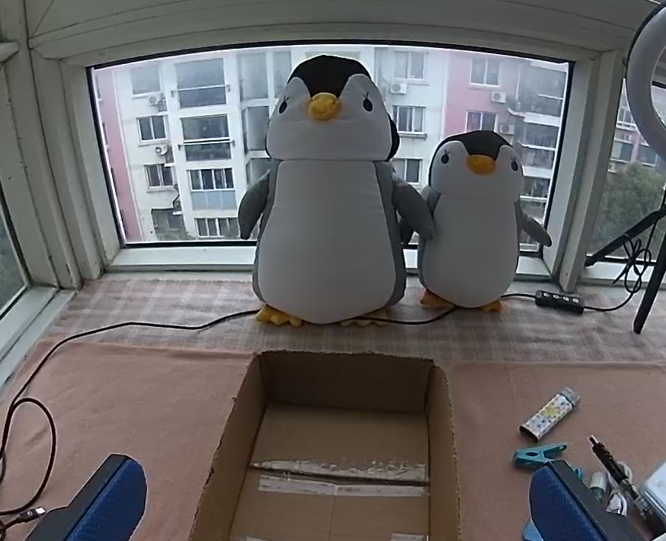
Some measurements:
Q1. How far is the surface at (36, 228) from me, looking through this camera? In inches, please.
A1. 22.4 inches

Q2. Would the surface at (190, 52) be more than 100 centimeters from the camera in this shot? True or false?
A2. false

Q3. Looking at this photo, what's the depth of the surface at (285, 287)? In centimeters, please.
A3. 52.7 centimeters

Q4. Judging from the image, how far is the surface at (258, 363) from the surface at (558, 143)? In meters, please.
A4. 0.474 meters

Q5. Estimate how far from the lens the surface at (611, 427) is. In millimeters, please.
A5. 396 millimeters

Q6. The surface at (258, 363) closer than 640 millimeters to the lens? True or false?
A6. true

